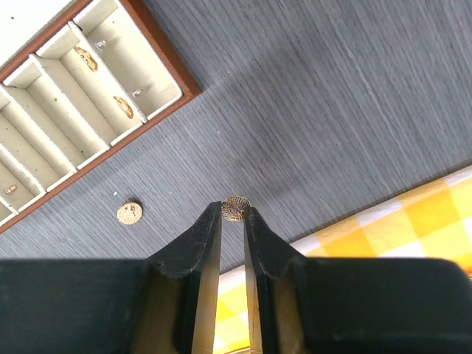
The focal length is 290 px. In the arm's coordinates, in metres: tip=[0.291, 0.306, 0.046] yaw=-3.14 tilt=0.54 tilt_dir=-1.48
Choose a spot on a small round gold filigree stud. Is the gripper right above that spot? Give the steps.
Small round gold filigree stud: at (236, 207)
Going straight down, the gripper lands at: (233, 201)
Gap right in the image ≈ 0.002 m
Gap up in the image ≈ -0.002 m
Image right, in the arm's axes = (cos(yaw), sin(yaw)) = (cos(-3.14), sin(-3.14)) = (-1.000, -0.002)
Image up, in the arm's axes = (-sin(yaw), cos(yaw)) = (0.002, -1.000)
Move = gap right × image right + gap up × image up = 0.002 × (-1.000, -0.002) + (-0.002) × (0.002, -1.000) = (-0.002, 0.002) m
Goal = tip + move = (0.291, 0.306) + (-0.002, 0.002) = (0.289, 0.308) m
Distance to move = √((-0.002)² + 0.002²) = 0.003 m
Lined up (within 0.02 m)? 0.003 < 0.02, so yes
